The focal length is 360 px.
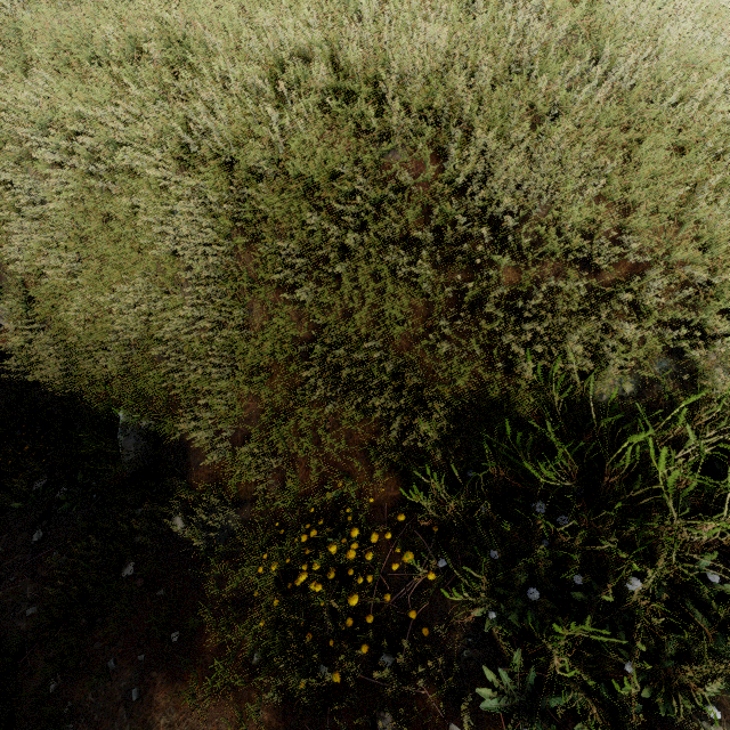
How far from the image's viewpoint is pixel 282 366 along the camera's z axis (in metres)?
2.44

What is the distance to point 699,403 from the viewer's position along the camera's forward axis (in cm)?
169

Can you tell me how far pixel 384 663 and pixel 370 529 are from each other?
635 mm

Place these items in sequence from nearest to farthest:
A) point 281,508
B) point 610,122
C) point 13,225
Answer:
point 610,122 → point 281,508 → point 13,225

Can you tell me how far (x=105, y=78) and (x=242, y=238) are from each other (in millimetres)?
1470

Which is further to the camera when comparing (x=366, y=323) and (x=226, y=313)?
(x=226, y=313)

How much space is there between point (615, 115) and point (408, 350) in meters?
1.60

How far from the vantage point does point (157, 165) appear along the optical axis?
8.37 ft

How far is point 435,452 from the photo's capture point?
2.10 meters

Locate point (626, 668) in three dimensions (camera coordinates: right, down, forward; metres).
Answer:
(1.01, 1.17, 1.41)

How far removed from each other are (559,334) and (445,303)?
2.06 feet

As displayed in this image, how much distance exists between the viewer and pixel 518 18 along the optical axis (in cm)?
193

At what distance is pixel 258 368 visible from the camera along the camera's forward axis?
252 cm

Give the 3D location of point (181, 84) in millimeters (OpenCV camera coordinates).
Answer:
(-1129, -1728, 2252)

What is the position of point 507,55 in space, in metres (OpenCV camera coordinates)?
(0.80, -1.75, 2.06)

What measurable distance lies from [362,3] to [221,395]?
2639 mm

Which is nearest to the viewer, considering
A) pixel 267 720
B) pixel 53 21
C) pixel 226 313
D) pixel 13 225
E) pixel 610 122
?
pixel 267 720

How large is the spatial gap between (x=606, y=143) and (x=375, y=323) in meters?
1.54

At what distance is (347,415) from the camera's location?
7.63 ft

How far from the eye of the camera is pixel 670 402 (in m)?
1.86

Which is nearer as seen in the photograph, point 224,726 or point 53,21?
point 224,726

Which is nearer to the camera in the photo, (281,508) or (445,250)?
(445,250)

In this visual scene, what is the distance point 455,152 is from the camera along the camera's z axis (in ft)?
6.21
